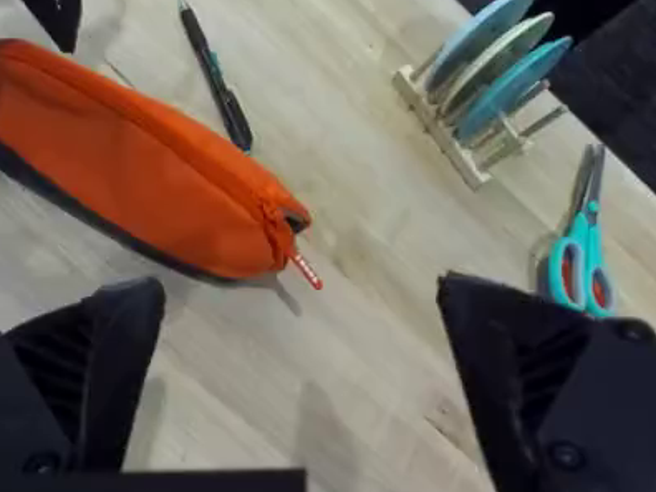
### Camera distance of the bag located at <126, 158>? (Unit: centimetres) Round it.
36 centimetres.

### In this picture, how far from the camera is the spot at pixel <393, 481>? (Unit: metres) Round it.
0.45 metres.

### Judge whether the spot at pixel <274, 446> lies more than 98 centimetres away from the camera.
No.

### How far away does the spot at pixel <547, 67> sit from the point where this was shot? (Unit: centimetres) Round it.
52 centimetres.

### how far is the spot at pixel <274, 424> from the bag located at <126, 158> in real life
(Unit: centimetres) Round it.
21 centimetres.

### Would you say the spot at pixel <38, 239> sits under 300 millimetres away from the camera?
No.

